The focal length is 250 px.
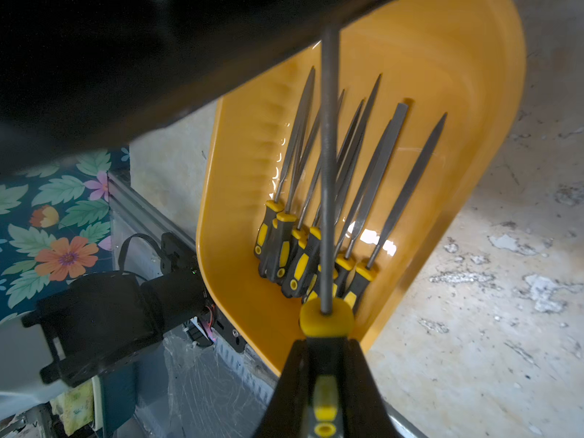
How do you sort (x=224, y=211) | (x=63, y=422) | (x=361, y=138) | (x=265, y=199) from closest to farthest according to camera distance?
(x=361, y=138)
(x=224, y=211)
(x=265, y=199)
(x=63, y=422)

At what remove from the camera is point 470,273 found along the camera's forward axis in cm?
15.3

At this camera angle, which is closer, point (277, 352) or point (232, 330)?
point (277, 352)

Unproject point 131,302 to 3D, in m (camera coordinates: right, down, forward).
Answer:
(-0.167, 0.081, 0.275)

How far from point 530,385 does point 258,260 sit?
223mm

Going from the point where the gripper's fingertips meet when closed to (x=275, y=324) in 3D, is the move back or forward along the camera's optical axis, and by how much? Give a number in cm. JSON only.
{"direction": "forward", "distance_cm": 11.9}

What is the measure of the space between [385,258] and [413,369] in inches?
3.49

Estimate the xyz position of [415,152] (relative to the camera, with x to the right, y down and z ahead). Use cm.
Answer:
(8.4, -4.2, 15.8)

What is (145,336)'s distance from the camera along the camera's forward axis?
0.270 meters

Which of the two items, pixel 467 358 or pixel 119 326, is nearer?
pixel 467 358

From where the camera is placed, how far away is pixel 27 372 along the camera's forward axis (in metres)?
0.214

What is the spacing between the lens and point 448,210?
0.101 metres

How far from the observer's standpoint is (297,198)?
0.224m

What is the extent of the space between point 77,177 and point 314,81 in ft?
1.534

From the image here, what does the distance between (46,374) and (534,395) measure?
0.360m

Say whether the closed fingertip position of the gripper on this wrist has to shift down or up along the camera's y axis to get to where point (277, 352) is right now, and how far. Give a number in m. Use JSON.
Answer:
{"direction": "down", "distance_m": 0.047}

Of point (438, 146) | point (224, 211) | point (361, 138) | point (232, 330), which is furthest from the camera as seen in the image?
point (232, 330)

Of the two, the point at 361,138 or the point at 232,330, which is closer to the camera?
the point at 361,138

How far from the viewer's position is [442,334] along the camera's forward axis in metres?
0.172

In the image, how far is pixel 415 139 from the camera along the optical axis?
0.513 feet

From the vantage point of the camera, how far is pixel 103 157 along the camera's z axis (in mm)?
467

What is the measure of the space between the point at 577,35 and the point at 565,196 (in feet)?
0.244

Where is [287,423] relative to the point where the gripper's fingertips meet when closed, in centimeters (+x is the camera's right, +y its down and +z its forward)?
(-1.5, -0.5, -3.5)

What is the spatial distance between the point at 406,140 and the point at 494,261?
0.091 meters

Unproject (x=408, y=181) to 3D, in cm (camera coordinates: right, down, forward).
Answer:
(8.2, -2.4, 16.4)

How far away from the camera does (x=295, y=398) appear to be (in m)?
0.065

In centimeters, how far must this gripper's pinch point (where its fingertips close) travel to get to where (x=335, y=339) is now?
1.8
